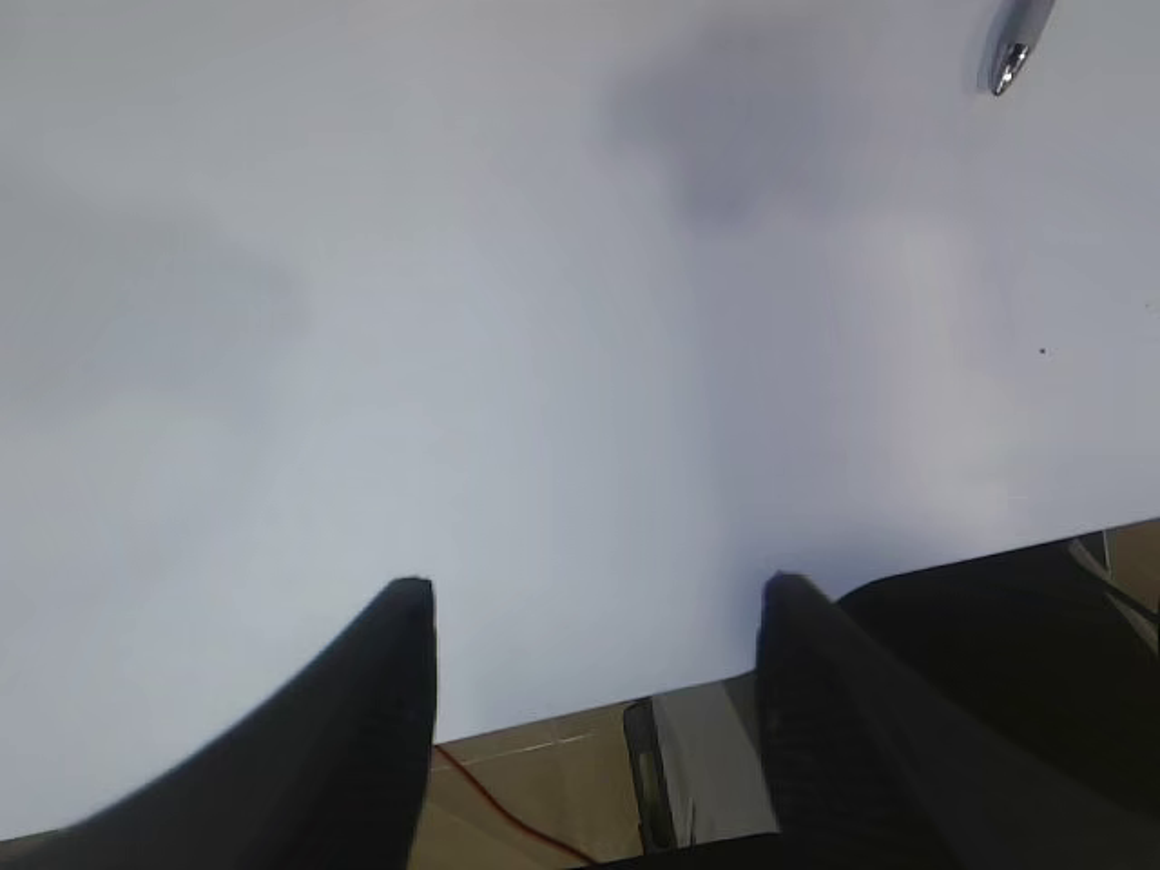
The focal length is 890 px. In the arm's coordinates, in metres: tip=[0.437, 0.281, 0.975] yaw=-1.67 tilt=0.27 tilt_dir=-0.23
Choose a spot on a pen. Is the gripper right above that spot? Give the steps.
Pen: pixel (1021, 26)
Going straight down, the gripper lands at: (568, 439)
Gap right in the image ~ 0.151 m
Gap up in the image ~ 0.143 m
Image right, in the arm's axes = (cos(yaw), sin(yaw)) = (cos(-1.67), sin(-1.67)) = (-0.099, -0.995)
Image up, in the arm's axes = (-sin(yaw), cos(yaw)) = (0.995, -0.099)
Move = gap right * image right + gap up * image up = 0.151 * (-0.099, -0.995) + 0.143 * (0.995, -0.099) = (0.127, -0.164) m
Goal = tip + move = (0.437, 0.281) + (0.127, -0.164) = (0.564, 0.117) m
Distance to move = sqrt(0.127**2 + (-0.164)**2) = 0.207 m
Lined up (within 0.02 m)? 0.207 >= 0.02, so no
